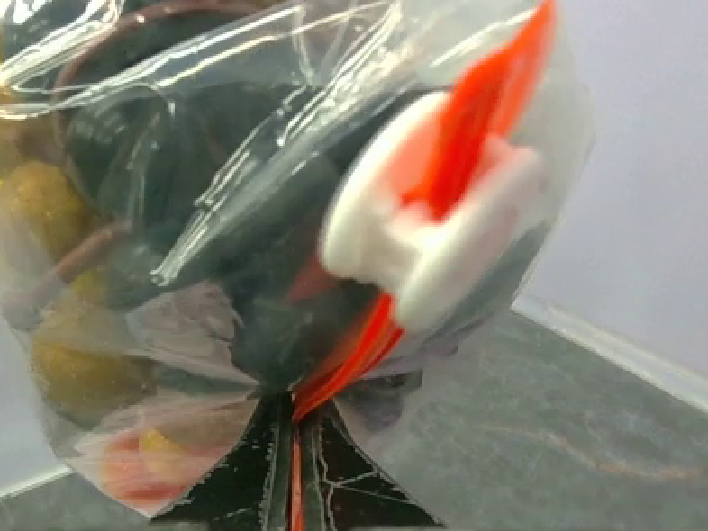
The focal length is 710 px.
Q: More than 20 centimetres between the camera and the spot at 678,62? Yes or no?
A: yes
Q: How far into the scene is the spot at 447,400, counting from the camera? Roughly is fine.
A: about 70 centimetres
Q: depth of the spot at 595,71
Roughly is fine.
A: about 66 centimetres
